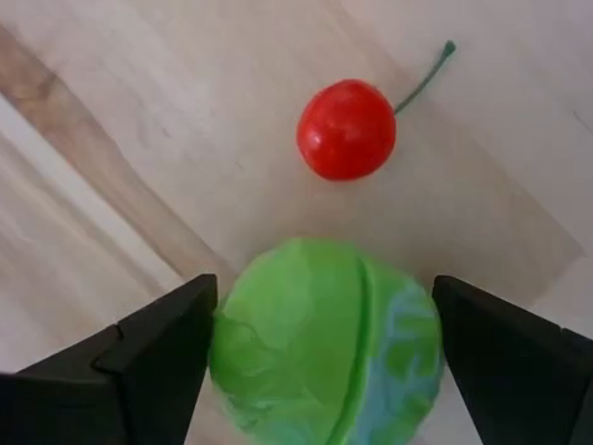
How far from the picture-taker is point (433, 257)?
117 millimetres

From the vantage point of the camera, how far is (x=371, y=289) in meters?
0.09

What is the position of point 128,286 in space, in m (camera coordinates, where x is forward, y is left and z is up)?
(0.117, 0.049, -0.019)

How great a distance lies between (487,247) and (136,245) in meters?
0.10

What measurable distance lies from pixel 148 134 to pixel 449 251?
94 millimetres

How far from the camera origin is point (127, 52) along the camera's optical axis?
11.7 centimetres

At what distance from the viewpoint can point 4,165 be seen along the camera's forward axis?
0.12 metres

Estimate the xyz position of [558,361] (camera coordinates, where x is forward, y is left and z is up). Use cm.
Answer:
(6.4, -4.2, -2.2)

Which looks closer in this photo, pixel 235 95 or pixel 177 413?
pixel 177 413

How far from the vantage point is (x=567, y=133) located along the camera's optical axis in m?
0.12

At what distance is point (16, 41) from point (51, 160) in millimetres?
36

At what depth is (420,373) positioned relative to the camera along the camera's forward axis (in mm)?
90

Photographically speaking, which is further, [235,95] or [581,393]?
[235,95]

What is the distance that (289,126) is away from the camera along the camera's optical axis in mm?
117

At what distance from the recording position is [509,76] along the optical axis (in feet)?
0.39

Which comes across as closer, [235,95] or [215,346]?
[215,346]

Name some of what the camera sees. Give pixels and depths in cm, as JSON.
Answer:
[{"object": "red cherry", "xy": [347, 129], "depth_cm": 9.5}]

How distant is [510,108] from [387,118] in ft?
0.15
